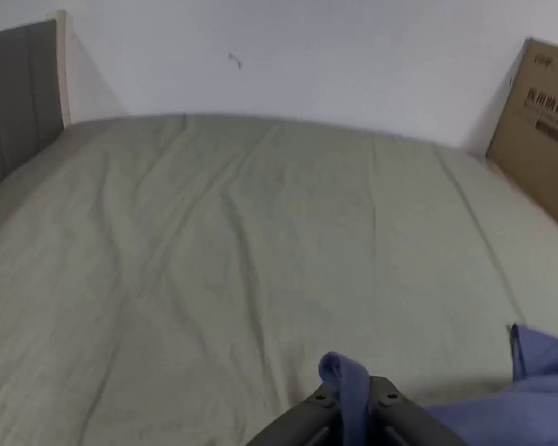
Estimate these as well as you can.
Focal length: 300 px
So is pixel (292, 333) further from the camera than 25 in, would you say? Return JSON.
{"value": false}

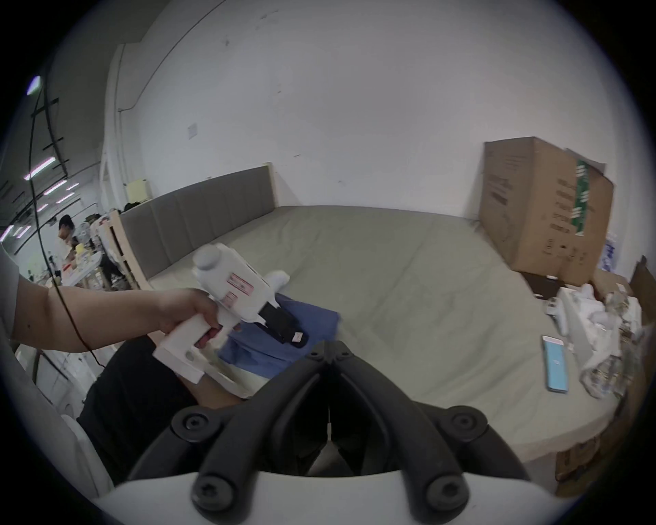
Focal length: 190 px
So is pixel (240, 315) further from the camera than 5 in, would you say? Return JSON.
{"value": true}

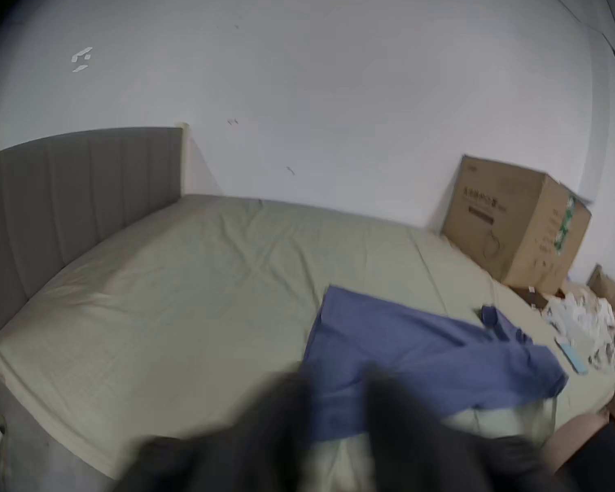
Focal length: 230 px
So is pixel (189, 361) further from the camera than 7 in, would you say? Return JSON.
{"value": true}

